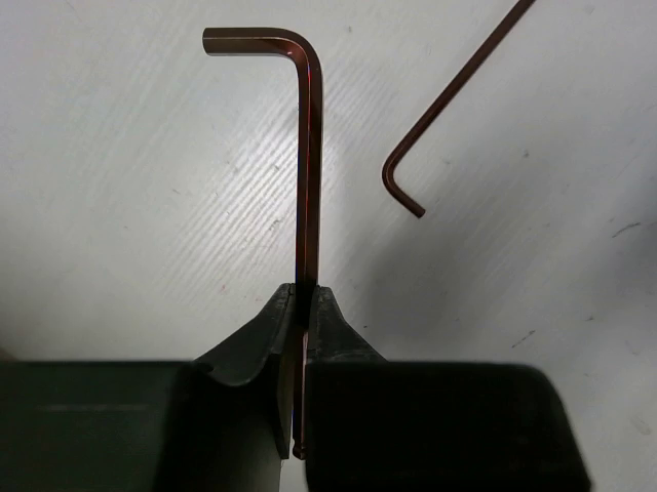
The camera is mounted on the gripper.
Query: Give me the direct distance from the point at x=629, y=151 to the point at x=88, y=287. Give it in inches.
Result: 12.4
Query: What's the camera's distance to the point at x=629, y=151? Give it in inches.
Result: 8.1
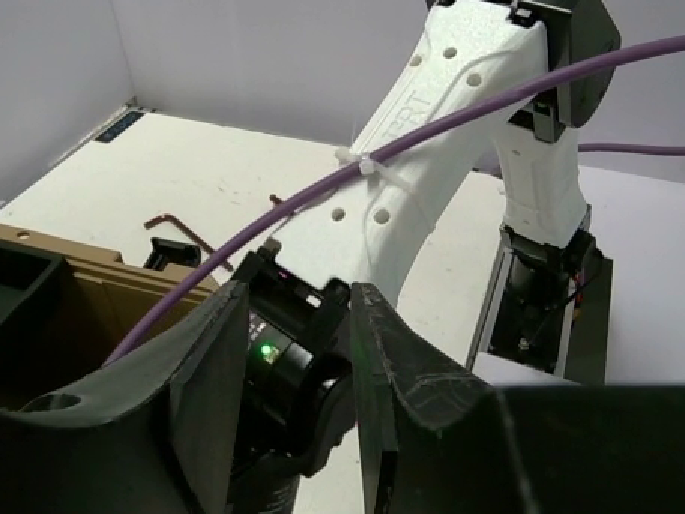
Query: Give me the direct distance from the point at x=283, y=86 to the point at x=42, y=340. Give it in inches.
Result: 23.0
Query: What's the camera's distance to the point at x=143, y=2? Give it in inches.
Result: 38.5
